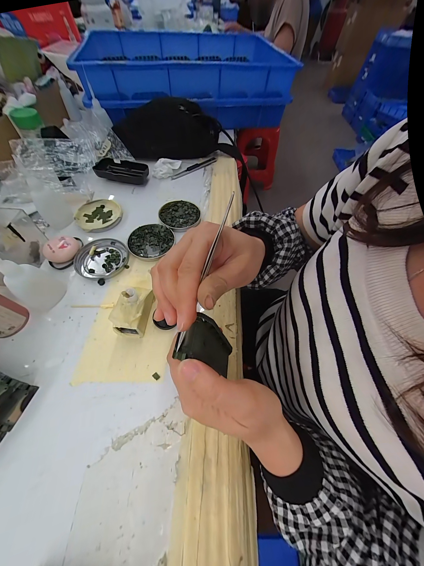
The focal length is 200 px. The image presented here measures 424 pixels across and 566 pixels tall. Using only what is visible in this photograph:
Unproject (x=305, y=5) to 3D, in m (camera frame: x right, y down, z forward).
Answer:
(0.441, -1.309, 0.931)

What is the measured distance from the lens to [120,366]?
0.242 m

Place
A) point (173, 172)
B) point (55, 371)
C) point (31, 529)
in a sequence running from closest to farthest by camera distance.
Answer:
point (31, 529), point (55, 371), point (173, 172)

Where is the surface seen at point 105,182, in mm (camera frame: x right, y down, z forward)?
(-231, -217, 427)

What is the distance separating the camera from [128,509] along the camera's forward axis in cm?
18.1

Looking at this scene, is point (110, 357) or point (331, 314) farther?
point (110, 357)

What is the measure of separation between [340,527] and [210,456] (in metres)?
0.114

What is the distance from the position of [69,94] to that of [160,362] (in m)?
0.782

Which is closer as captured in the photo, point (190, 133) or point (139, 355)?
point (139, 355)

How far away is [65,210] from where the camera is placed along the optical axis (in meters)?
0.352

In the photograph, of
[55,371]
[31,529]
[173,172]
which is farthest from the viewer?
[173,172]

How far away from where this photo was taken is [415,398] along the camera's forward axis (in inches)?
4.91

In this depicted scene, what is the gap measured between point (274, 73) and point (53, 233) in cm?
64.6

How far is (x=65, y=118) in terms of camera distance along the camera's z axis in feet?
1.867

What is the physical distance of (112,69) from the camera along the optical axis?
441mm

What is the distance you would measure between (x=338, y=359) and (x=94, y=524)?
10.39 inches

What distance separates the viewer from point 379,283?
0.558 ft

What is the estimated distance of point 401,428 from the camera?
0.412 ft

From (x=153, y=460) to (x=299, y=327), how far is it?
20.7cm

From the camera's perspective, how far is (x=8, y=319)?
241 mm

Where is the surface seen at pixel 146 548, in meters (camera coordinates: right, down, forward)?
(-0.056, 0.229, 0.170)

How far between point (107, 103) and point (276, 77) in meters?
0.433
